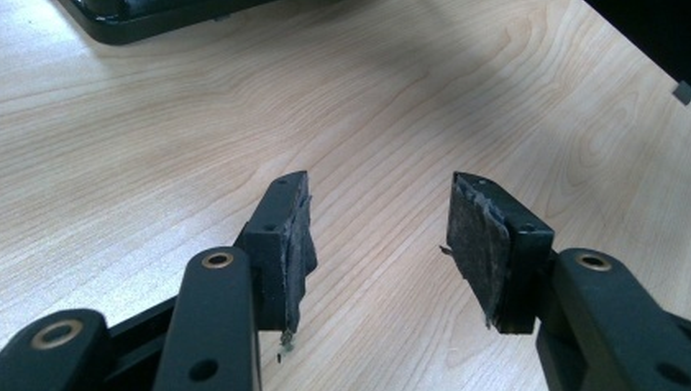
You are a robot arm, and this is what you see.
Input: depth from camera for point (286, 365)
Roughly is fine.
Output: ~14cm
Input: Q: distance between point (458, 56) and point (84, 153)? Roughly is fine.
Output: ~26cm
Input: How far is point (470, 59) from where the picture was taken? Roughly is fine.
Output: ~29cm
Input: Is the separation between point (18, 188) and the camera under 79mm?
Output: No
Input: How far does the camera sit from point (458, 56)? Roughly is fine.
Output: ~29cm
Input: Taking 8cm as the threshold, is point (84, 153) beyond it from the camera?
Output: Yes
